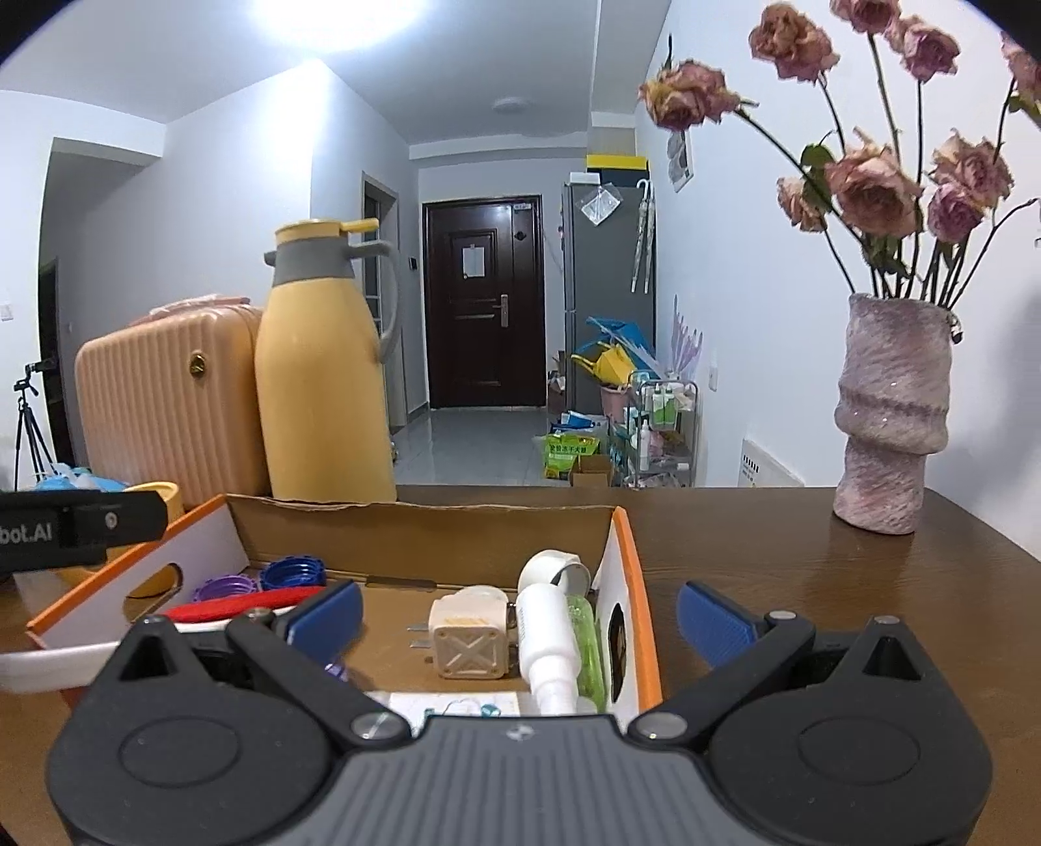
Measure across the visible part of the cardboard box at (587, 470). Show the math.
True size ≈ 19.2 cm
Edge pixels: (571, 470), (613, 470)
Size in pixels = 613 − 571 = 42 px
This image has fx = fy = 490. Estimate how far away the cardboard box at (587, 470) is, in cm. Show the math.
Distance = focal length × true size / size in pixels = 490 × 19.2 / 42 = 224.0 cm
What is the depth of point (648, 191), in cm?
255.5
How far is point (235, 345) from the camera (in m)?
0.430
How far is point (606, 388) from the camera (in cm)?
269.6
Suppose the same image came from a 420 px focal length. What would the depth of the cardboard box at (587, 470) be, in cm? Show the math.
Distance = focal length × true size / size in pixels = 420 × 19.2 / 42 = 192.0 cm
